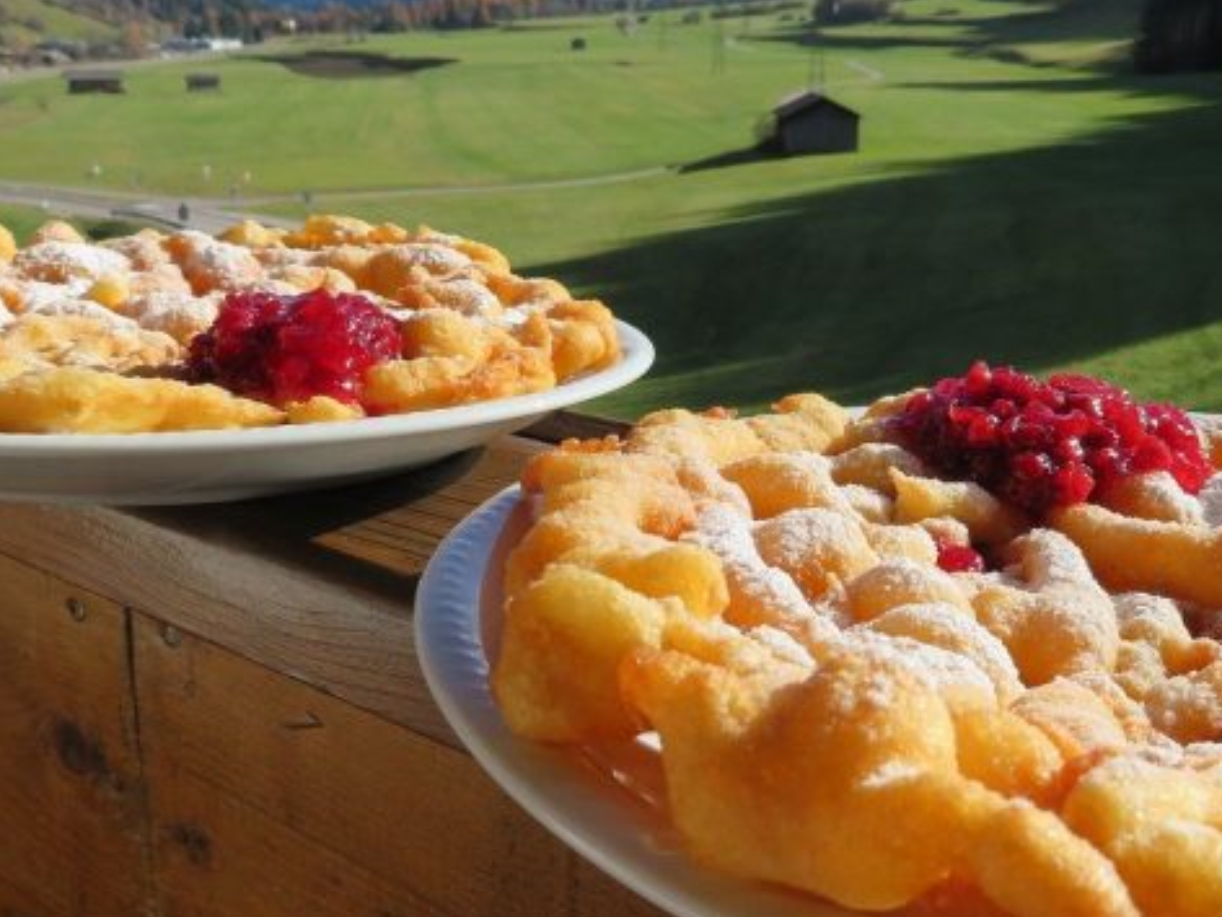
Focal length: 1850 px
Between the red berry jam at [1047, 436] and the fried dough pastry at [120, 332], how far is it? 22.4 centimetres.
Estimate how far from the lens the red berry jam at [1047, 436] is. 43.6 centimetres.
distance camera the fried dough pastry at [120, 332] 45.0 centimetres.
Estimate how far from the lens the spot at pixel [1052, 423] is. 43.6 centimetres.
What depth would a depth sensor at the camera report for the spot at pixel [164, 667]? 44.1 centimetres.
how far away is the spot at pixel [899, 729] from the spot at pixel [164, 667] 17.4 centimetres.
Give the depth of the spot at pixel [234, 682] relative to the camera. 43.9 centimetres.
